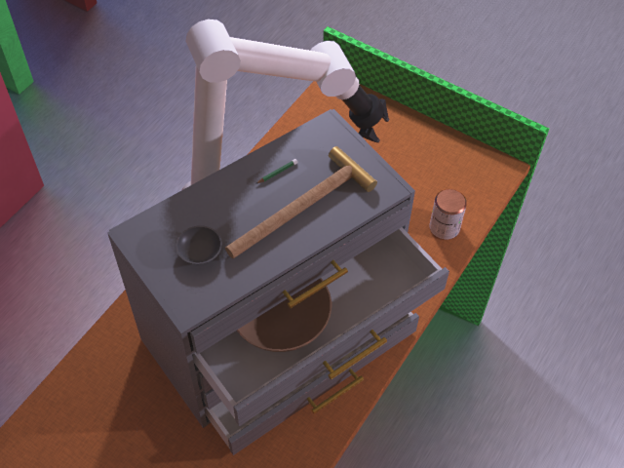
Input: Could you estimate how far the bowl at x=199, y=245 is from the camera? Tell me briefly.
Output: That's 1.60 metres.
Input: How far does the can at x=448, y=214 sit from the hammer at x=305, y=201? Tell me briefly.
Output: Estimated: 0.52 metres.
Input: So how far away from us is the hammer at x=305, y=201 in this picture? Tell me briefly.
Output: 1.63 metres or so.
